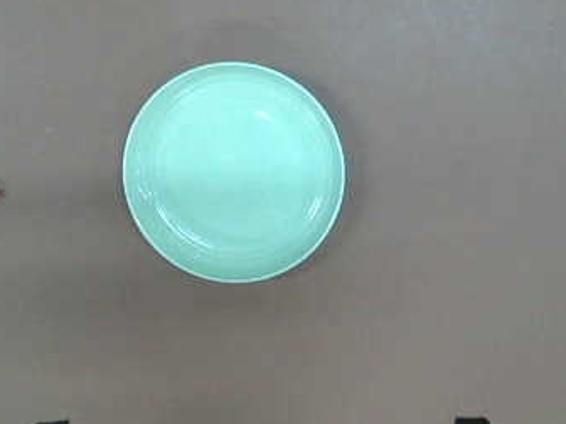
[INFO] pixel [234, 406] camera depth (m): 0.649
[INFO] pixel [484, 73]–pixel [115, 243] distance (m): 0.376
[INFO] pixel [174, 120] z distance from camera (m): 0.594
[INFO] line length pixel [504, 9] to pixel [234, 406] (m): 0.450
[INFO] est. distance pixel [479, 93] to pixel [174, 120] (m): 0.275
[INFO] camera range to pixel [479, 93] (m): 0.574
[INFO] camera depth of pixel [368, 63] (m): 0.577
